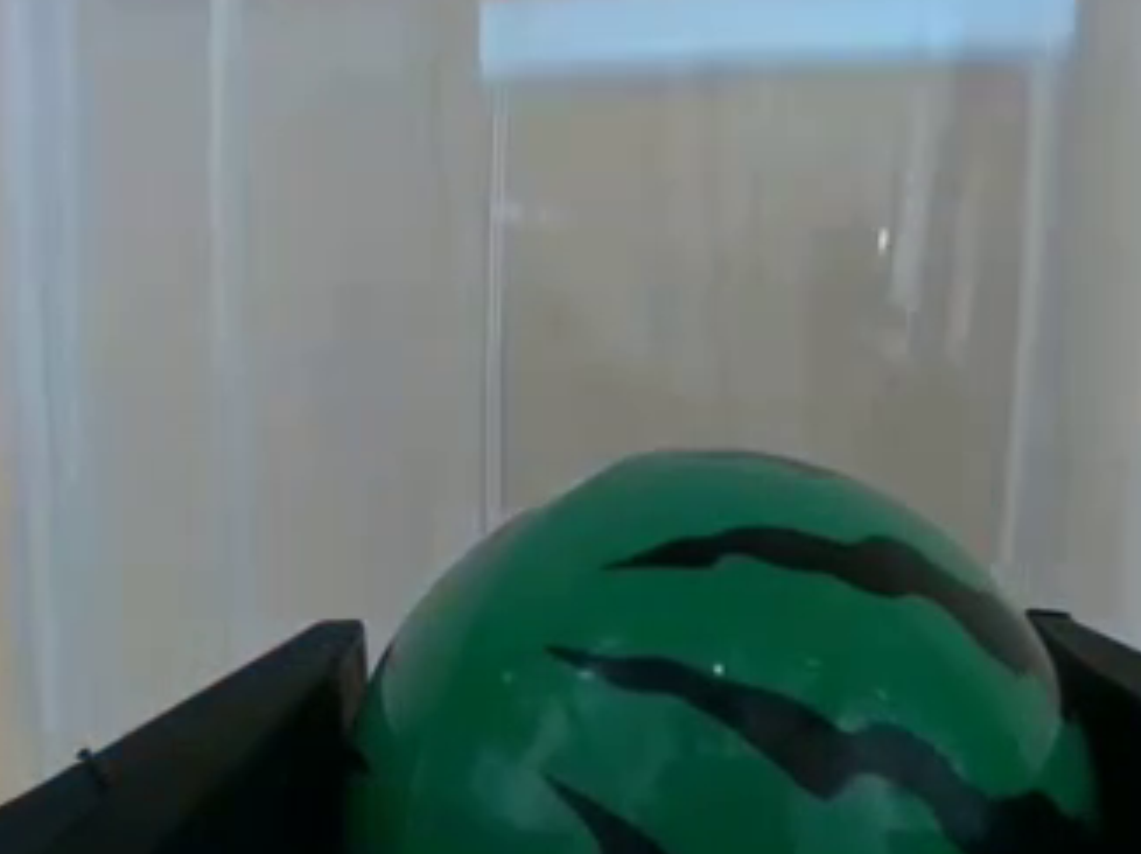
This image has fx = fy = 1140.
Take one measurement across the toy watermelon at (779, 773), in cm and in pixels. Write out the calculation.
Real span ≈ 5.2 cm
Opposite edges: (355, 773), (1090, 773)
Span in the image = 1090 - 355 = 735 px
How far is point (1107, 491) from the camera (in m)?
0.16
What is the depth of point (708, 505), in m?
0.08
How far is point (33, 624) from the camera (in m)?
0.19
